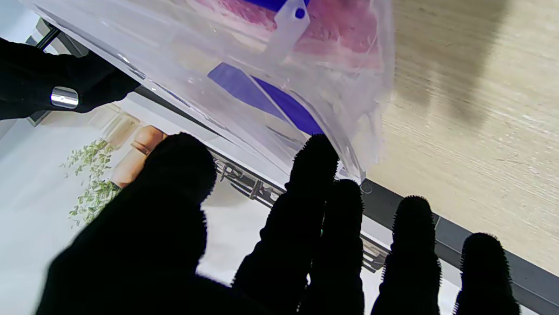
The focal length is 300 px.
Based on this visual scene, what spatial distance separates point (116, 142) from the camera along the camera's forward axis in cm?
78.2

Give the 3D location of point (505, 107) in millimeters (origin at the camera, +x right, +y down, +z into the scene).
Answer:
(121, -27, 148)

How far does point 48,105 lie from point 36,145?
78.2 centimetres

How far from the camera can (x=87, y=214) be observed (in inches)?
27.67

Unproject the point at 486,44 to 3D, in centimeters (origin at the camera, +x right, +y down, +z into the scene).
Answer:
(9.1, -5.0, 12.2)

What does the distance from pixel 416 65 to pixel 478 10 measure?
0.162 ft

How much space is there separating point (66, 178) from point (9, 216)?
0.155 m

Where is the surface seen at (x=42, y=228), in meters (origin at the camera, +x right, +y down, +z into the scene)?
(-0.540, 0.160, 0.716)

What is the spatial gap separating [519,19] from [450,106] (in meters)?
0.075

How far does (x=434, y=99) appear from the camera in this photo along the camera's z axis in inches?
6.94

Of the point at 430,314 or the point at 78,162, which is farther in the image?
the point at 78,162

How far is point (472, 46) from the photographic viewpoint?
0.418 feet

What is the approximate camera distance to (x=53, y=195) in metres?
0.754

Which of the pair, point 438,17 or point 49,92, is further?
point 49,92

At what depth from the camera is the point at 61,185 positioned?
76.3 centimetres

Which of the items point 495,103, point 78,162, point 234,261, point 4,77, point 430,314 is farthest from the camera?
point 78,162

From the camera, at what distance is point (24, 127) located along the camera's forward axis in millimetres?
912

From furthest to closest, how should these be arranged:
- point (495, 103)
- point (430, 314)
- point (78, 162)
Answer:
point (78, 162) → point (495, 103) → point (430, 314)

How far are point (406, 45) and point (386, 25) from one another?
2.0 cm

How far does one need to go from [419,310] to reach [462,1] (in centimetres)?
12.2

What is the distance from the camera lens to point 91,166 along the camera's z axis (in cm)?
76.6

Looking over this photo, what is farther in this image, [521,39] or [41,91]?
[41,91]

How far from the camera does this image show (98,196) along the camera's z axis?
0.719 metres
